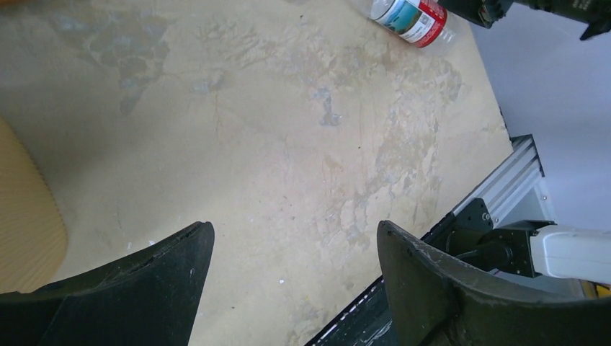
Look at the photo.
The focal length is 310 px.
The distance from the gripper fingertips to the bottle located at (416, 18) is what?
I'd put it at 40.4cm.
